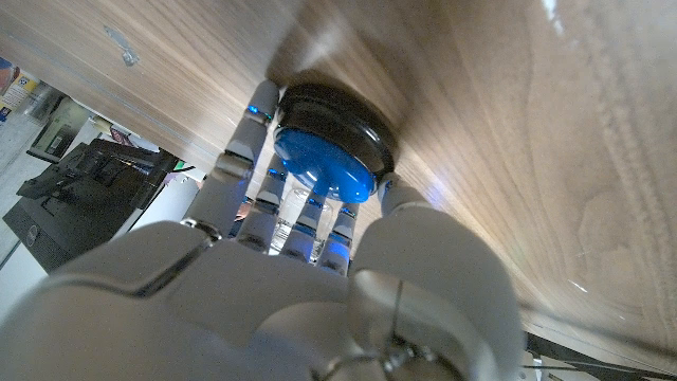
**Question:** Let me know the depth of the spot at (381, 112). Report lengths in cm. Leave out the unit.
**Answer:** 11

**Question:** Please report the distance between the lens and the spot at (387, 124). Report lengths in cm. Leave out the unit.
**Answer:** 11

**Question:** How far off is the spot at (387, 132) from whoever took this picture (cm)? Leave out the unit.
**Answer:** 11

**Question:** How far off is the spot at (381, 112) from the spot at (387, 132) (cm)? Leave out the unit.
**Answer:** 1

